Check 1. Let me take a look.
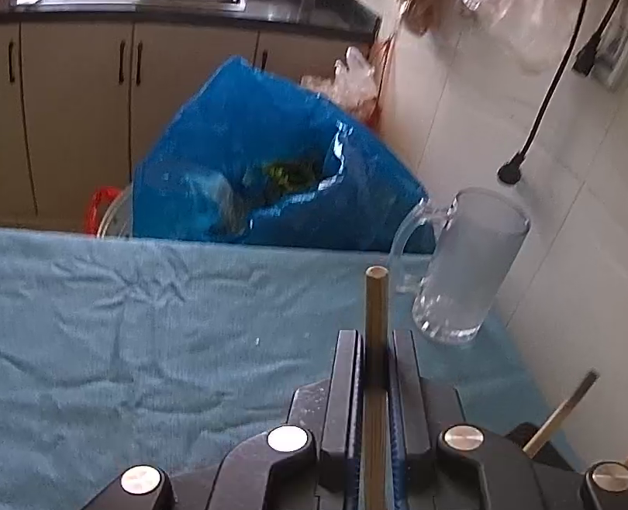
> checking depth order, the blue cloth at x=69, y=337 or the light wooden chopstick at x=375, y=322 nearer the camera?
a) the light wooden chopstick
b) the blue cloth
a
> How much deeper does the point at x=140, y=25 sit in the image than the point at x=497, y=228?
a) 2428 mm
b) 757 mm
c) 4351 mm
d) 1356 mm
b
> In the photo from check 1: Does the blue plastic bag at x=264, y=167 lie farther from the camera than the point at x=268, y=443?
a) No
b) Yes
b
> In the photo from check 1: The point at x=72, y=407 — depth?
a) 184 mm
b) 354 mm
b
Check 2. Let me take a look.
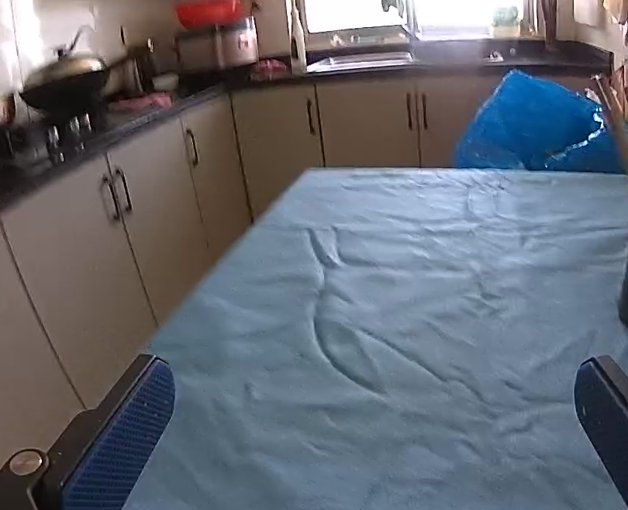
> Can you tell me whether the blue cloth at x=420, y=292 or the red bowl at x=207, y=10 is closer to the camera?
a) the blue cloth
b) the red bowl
a
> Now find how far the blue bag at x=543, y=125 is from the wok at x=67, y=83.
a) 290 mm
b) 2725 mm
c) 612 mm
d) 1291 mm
d
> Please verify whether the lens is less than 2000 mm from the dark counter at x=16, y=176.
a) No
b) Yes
b
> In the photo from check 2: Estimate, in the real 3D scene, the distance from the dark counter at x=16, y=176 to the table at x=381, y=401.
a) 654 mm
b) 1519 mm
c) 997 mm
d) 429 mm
c
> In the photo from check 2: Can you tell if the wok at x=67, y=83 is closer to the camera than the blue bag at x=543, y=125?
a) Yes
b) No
b
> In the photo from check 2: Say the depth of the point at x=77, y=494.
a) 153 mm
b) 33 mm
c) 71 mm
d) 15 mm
c
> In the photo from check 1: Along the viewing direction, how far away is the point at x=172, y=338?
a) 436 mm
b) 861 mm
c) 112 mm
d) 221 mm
a
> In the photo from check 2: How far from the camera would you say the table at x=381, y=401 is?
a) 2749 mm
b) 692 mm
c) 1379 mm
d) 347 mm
d
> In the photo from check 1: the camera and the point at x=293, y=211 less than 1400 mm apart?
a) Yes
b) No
a
